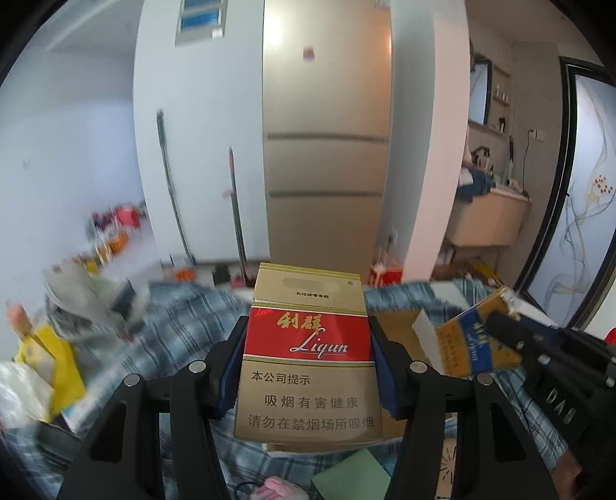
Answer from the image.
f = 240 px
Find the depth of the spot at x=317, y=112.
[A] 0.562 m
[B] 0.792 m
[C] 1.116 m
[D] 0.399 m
[B] 0.792 m
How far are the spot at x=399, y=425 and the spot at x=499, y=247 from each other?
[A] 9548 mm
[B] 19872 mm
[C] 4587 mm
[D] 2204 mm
[D] 2204 mm
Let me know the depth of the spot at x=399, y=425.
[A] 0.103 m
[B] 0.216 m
[B] 0.216 m
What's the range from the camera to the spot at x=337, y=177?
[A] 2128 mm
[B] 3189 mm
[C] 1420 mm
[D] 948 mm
[D] 948 mm
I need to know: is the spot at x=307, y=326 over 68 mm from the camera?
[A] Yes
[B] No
[A] Yes
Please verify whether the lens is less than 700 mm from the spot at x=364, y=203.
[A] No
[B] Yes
[A] No
